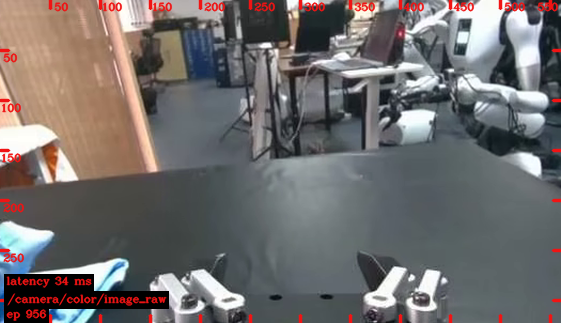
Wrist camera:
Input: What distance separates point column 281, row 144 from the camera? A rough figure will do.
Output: About 2.6 m.
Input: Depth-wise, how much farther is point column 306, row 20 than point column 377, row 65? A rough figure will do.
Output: About 1.7 m.
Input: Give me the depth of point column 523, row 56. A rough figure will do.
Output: About 1.5 m.
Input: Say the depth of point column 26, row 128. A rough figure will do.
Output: About 1.2 m.
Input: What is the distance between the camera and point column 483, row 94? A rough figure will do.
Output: About 1.4 m.
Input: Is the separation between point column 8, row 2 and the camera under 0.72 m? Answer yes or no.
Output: No.
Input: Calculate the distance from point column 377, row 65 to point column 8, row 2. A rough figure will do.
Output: About 1.7 m.
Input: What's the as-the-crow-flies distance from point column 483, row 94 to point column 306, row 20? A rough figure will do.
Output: About 2.3 m.
